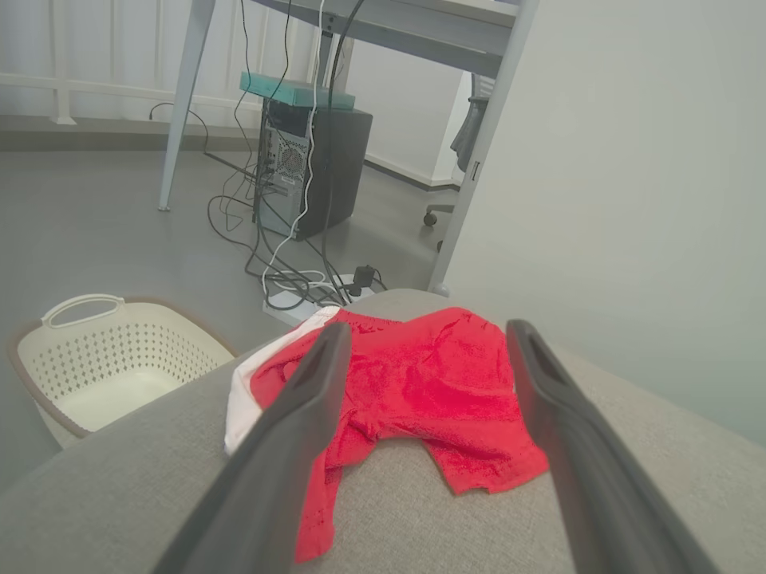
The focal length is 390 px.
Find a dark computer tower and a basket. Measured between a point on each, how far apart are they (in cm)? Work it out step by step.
Dark computer tower: at (316, 168), depth ≈ 133.2 cm
Basket: at (116, 351), depth ≈ 66.5 cm
Offset across the image ≈ 56.8 cm
Depth offset = 133.2 - 66.5 = 66.7 cm
Distance = √(offset across the image² + depth offset²) = √(56.8² + 66.7²) = 87.6 cm
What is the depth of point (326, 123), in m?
1.273
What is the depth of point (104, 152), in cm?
168.3
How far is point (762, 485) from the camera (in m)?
0.332
